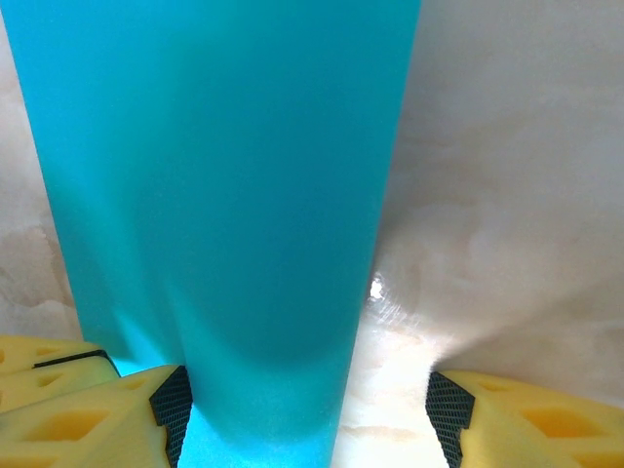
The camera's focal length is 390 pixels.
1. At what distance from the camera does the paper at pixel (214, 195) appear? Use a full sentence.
The photo places the paper at pixel (214, 195) at a depth of 8.1 cm.
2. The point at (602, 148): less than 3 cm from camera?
Nope.
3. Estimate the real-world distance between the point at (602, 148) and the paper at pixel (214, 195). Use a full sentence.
The estimated distance from the paper at pixel (214, 195) to the point at (602, 148) is 7.0 cm.
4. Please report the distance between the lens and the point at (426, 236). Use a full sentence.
Seen from the camera, the point at (426, 236) lies at a depth of 7.5 cm.
